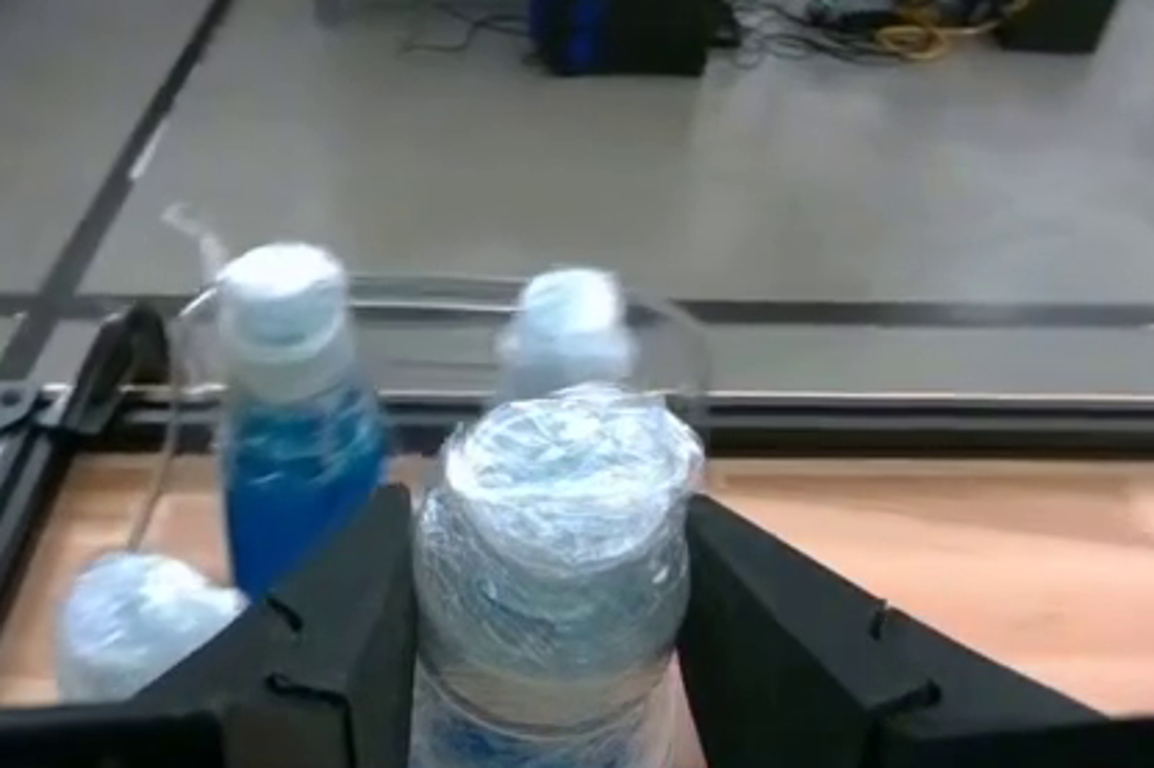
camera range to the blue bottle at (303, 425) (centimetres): 21.7
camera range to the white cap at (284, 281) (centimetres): 20.3
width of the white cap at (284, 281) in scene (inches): 1.1
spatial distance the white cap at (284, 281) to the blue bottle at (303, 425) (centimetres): 3.6
